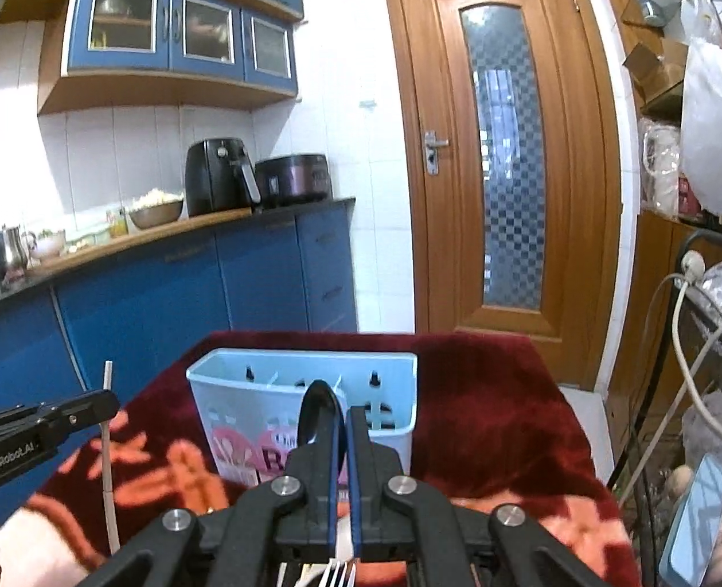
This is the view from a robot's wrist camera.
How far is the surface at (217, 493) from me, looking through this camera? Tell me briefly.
The surface at (217, 493) has a depth from the camera of 10.2 inches.
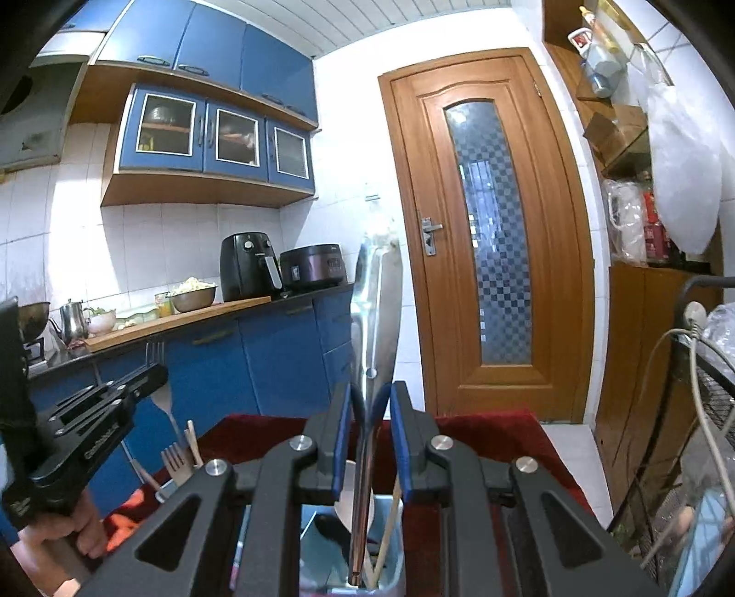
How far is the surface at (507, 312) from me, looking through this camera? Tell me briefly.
The surface at (507, 312) has a depth from the camera of 46.2 inches.
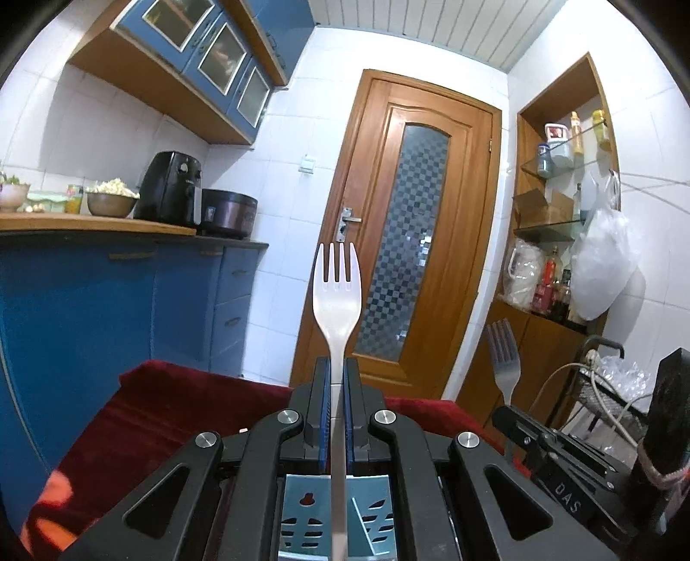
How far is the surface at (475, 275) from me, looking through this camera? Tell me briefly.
The surface at (475, 275) has a depth from the camera of 50.1 inches.
